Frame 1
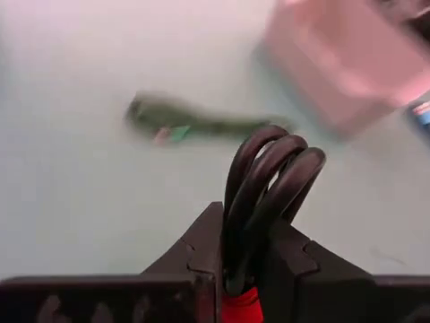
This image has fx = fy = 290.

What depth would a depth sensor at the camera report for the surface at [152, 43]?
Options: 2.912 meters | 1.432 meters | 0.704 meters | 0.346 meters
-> 0.346 meters
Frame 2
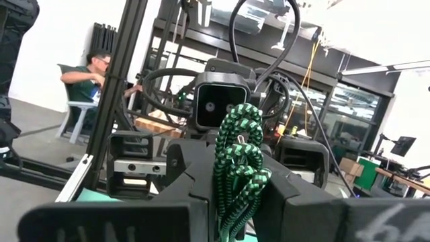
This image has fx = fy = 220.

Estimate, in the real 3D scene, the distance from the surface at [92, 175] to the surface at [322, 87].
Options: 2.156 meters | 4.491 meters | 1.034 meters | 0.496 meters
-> 4.491 meters
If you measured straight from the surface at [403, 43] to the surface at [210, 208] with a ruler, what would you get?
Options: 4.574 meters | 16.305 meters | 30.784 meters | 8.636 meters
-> 4.574 meters
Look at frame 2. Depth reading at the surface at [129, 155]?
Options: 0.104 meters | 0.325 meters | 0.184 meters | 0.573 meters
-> 0.184 meters
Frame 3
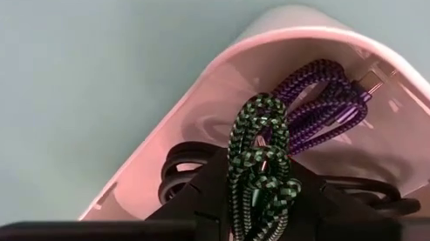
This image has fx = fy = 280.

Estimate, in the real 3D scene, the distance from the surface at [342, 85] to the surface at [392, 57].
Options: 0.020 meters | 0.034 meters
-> 0.020 meters
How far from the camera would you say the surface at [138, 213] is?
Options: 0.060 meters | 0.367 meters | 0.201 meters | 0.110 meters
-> 0.201 meters
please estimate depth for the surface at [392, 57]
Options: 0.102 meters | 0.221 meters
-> 0.102 meters
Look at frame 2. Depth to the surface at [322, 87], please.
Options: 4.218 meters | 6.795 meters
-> 4.218 meters
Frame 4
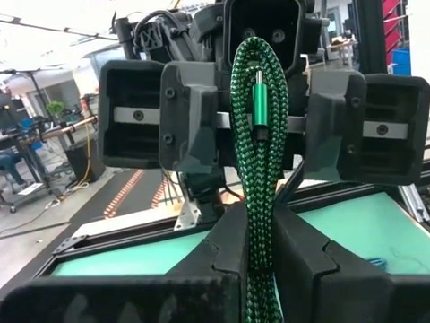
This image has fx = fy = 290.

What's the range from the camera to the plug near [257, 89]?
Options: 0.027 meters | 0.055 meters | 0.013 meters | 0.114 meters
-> 0.114 meters
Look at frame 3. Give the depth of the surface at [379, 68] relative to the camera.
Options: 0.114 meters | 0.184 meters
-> 0.114 meters
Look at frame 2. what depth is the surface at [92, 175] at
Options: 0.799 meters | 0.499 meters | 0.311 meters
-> 0.499 meters
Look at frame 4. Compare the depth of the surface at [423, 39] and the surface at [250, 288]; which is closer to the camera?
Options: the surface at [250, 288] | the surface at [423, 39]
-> the surface at [250, 288]
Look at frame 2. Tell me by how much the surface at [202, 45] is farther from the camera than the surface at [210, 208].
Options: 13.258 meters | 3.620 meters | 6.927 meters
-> 3.620 meters
